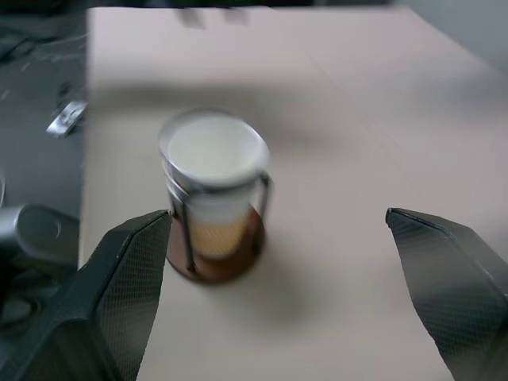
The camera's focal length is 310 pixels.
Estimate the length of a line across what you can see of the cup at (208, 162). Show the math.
Physical size ~ 7.8 cm
Edge pixels: (189, 221), (225, 113)
Size in the image = sqrt((225 - 189)**2 + (221 - 113)**2) = 114 px
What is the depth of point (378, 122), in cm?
46.2
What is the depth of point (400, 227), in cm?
9.4
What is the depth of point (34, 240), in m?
0.402
